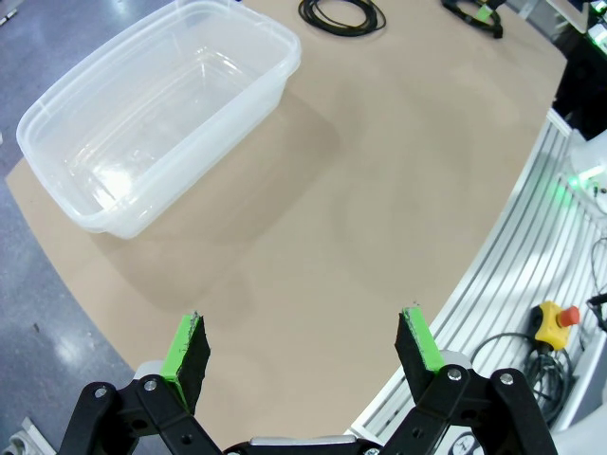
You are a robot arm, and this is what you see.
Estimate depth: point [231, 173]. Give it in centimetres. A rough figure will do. 43
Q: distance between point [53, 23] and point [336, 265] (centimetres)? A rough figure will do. 261
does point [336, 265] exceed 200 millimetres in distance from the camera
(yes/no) Yes.
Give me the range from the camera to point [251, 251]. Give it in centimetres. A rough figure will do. 41
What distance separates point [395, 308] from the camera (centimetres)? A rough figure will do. 41
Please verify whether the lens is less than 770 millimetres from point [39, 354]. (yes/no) No.
